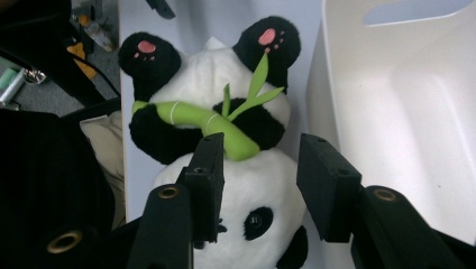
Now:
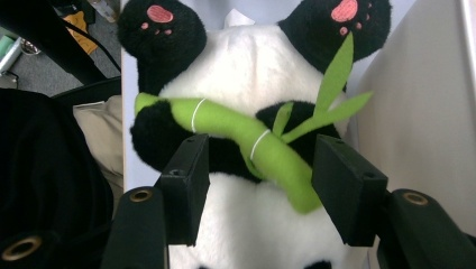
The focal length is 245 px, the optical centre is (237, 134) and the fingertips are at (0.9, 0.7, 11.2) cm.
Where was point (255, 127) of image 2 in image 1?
[210, 114]
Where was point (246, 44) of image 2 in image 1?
[207, 63]
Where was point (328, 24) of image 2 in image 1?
[256, 46]
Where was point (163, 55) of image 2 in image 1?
[149, 72]
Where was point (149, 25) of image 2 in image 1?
[140, 54]
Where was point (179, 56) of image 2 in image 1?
[160, 74]
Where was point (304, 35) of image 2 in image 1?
[244, 55]
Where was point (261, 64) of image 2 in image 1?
[217, 75]
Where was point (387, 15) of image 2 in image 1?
[296, 38]
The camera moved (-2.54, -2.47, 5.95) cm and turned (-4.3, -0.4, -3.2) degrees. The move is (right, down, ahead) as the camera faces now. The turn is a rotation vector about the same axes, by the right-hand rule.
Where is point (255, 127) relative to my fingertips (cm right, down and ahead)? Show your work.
Match in image 1: (210, 114)
Lens distortion: small
With the camera's turn undone = (210, 114) rotated by (4.3, 0.4, 3.2) degrees = (213, 94)
Parallax in x = 213 - 255 = -42 px
Pixels from centre = 213 - 237 = -24 px
Depth = (focal length * move right - pixels from centre * move ahead) / parallax = (245 * (-2.54) - (-24) * 5.95) / (-42) = (-622.3 - (-142.8)) / (-42) = -479.5 / (-42) = 11.4 cm
Right of the camera = (x - centre x) * depth / focal length = (255 - 237) * 11.4 / 245 = 0.8 cm
Down from the camera = (y - centre y) * depth / focal length = (127 - 134) * 11.4 / 245 = -0.3 cm
Offset = (right, down, depth) - fingertips = (0.8, -0.3, 11.4) - (0.9, 0.7, 11.2) = (-0.1, -1.0, 0.2) cm
Between the fingers? yes
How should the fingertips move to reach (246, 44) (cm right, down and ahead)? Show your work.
Match in image 1: (207, 63)
Lens distortion: small
With the camera's turn undone = (207, 63) rotated by (4.3, 0.4, 3.2) degrees = (213, 41)
Parallax in x = 213 - 246 = -33 px
Pixels from centre = 213 - 237 = -24 px
Depth = (focal length * move right - pixels from centre * move ahead) / parallax = (245 * (-2.54) - (-24) * 5.95) / (-33) = (-622.3 - (-142.8)) / (-33) = -479.5 / (-33) = 14.5 cm
Right of the camera = (x - centre x) * depth / focal length = (246 - 237) * 14.5 / 245 = 0.5 cm
Down from the camera = (y - centre y) * depth / focal length = (44 - 134) * 14.5 / 245 = -5.3 cm
Offset = (right, down, depth) - fingertips = (0.5, -5.3, 14.5) - (0.9, 0.7, 11.2) = (-0.4, -6.0, 3.3) cm
Between the fingers? no
